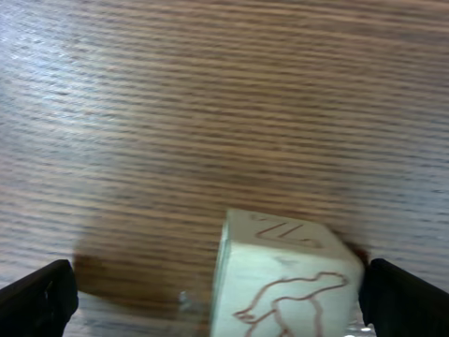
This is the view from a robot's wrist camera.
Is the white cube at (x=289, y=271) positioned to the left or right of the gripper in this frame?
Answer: right
